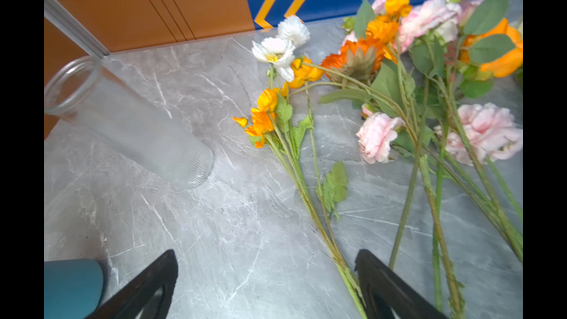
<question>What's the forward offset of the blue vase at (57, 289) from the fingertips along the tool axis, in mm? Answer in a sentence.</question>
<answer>To be level with the blue vase at (57, 289), the gripper must still advance 79 mm.</answer>
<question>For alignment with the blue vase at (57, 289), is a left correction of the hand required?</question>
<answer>yes</answer>
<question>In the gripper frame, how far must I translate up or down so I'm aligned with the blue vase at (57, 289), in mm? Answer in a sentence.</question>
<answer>In the wrist view, the vertical jog that puts the tool tip in line with the blue vase at (57, 289) is 169 mm down.</answer>
